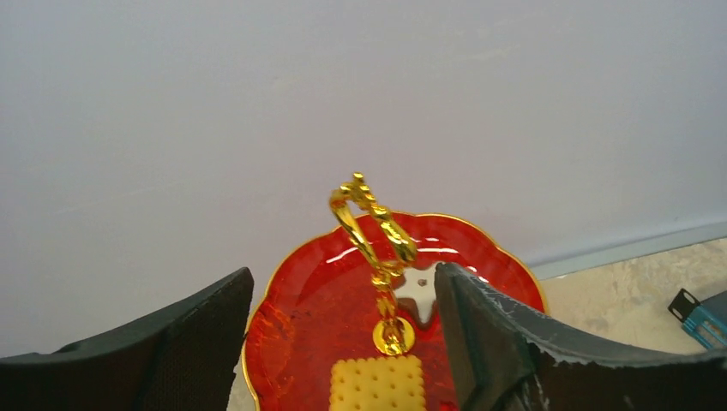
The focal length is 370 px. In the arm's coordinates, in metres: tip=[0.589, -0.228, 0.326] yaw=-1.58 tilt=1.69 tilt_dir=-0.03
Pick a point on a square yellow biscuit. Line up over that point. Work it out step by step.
Square yellow biscuit: at (377, 387)
Spot straight below the gripper: (379, 356)
Gap right in the picture ≈ -0.002 m
Gap up in the picture ≈ -0.016 m
Picture right, in the arm's axes = (cos(yaw), sin(yaw)) = (cos(-1.58), sin(-1.58)) = (-0.009, -1.000)
Picture up, in the arm's axes = (-sin(yaw), cos(yaw)) = (1.000, -0.009)
Move = gap right × picture right + gap up × picture up = -0.002 × (-0.009, -1.000) + (-0.016) × (1.000, -0.009) = (-0.016, 0.002) m
Goal = tip + move = (0.589, -0.228) + (-0.016, 0.002) = (0.573, -0.226) m
Distance to move = √((-0.016)² + 0.002²) = 0.016 m
Lined up already (within 0.02 m)? 0.016 < 0.02, so yes
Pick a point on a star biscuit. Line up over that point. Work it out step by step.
Star biscuit: at (417, 289)
Spot straight below the gripper: (379, 356)
Gap right in the picture ≈ 0.024 m
Gap up in the picture ≈ 0.038 m
Picture right, in the arm's axes = (cos(yaw), sin(yaw)) = (cos(-1.58), sin(-1.58)) = (-0.009, -1.000)
Picture up, in the arm's axes = (-sin(yaw), cos(yaw)) = (1.000, -0.009)
Move = gap right × picture right + gap up × picture up = 0.024 × (-0.009, -1.000) + 0.038 × (1.000, -0.009) = (0.038, -0.024) m
Goal = tip + move = (0.589, -0.228) + (0.038, -0.024) = (0.627, -0.252) m
Distance to move = √(0.038² + (-0.024)²) = 0.045 m
Lined up already (within 0.02 m)? 0.045 ≥ 0.02, so no
